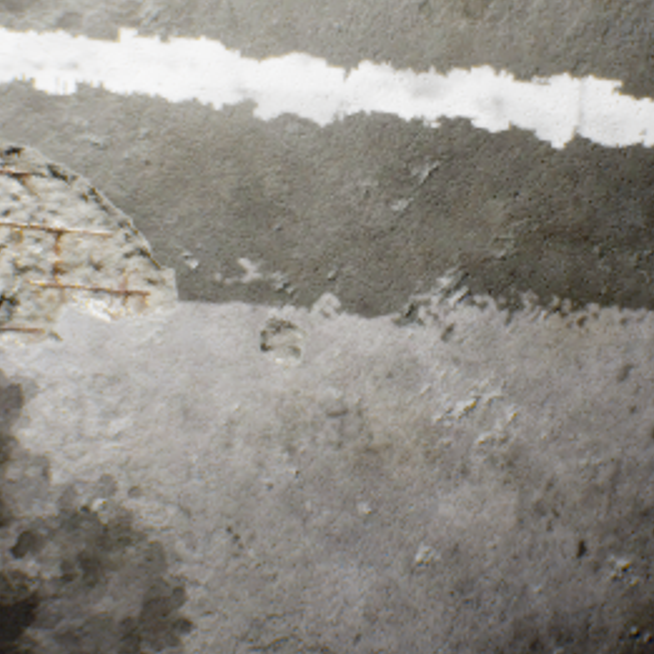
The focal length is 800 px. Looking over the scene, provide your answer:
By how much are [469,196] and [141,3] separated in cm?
83

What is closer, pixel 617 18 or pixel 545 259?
pixel 617 18

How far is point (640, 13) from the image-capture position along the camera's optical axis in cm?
159

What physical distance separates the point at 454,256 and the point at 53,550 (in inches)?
48.0

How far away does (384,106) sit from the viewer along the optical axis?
170cm

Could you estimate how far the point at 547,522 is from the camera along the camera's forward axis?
209 cm

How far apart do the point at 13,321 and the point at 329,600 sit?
3.39 ft

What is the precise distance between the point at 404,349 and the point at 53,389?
831 millimetres

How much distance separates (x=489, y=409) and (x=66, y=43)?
4.19ft

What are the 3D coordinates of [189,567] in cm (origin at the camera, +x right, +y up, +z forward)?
(-33, -57, 215)

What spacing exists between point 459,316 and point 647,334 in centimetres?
46

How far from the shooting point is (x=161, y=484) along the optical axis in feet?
6.80

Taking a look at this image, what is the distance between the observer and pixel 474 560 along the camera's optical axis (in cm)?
212

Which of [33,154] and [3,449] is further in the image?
[3,449]

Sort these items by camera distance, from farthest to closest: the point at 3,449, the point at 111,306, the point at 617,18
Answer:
the point at 3,449
the point at 111,306
the point at 617,18

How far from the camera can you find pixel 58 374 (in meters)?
1.98

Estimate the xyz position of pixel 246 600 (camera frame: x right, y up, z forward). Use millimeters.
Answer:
(-190, -654, 2177)

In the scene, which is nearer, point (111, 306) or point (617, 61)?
point (617, 61)

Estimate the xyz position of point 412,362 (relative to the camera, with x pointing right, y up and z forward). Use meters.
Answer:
(0.21, -0.07, 1.93)

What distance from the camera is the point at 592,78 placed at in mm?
1656

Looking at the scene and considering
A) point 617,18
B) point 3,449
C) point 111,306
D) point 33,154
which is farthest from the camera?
point 3,449

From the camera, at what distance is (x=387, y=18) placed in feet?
5.28

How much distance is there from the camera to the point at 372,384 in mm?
1957
